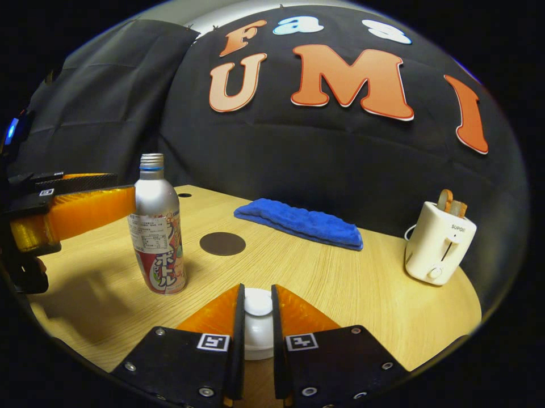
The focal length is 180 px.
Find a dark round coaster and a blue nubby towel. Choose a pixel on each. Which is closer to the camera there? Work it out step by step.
Dark round coaster: pixel (220, 242), depth ≈ 37.5 cm
Blue nubby towel: pixel (315, 225), depth ≈ 46.1 cm
Comparison: 37.5 < 46.1
Closer to the camera: dark round coaster
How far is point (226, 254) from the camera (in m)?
0.334
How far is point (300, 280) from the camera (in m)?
0.271
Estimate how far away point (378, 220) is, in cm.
45.6
